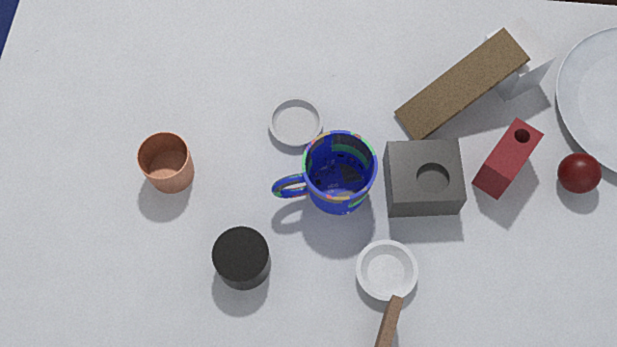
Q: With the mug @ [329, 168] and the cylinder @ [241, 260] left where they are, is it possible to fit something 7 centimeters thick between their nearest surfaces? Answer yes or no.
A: no
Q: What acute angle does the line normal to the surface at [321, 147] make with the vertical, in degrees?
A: 85°
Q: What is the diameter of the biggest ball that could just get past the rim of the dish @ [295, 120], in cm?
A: 5 centimeters
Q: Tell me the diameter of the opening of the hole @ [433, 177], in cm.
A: 3 centimeters
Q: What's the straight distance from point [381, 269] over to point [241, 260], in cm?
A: 14 centimeters
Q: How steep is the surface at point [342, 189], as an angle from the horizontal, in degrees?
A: 0°
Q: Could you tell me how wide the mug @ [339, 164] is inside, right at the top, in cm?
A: 7 centimeters
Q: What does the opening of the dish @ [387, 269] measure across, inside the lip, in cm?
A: 5 centimeters
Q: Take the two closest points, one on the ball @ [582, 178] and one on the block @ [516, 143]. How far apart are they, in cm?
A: 3 centimeters
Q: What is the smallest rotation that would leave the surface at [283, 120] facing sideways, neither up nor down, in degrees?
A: 90°
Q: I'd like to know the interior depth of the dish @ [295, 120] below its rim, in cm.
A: 1 centimeter
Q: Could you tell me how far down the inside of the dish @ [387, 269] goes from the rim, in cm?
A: 1 centimeter
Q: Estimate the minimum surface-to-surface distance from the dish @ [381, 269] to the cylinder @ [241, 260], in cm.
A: 8 centimeters
